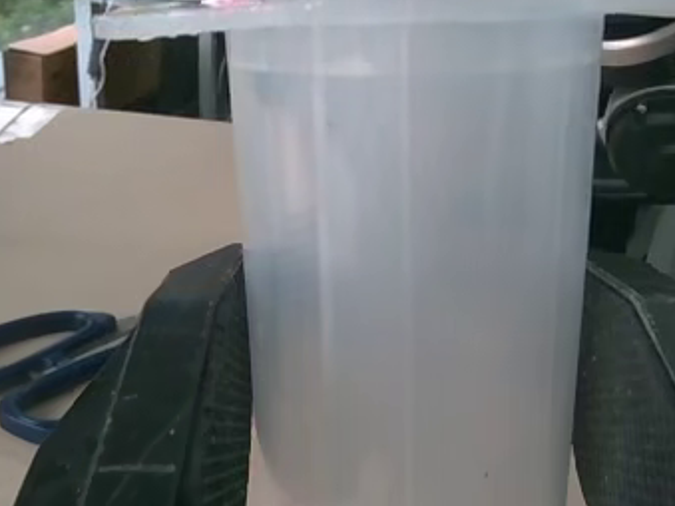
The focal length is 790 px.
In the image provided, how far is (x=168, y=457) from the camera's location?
62mm

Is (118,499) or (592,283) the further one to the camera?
(592,283)

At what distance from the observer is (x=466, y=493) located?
0.083 meters

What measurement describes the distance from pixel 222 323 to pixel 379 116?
0.026 m

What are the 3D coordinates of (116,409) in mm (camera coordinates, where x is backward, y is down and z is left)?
(-67, 13, 19)

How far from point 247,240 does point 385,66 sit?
26mm

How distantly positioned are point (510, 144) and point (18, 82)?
1428 mm

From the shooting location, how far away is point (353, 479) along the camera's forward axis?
84mm

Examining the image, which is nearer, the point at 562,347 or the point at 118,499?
the point at 118,499

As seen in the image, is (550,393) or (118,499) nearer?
(118,499)

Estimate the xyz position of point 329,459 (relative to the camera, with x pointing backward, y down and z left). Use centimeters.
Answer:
(-8.4, 2.2, 0.1)

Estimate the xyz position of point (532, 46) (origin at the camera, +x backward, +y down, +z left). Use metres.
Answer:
(-0.072, -0.019, -0.018)

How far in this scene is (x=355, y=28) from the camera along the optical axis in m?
0.070

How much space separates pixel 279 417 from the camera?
3.44 inches

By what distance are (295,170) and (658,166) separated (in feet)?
0.932

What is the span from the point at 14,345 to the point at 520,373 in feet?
1.023

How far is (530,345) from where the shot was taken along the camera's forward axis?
0.261 feet

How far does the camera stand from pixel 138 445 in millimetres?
63

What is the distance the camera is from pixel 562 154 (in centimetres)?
7.6

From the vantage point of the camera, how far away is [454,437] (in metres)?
0.081
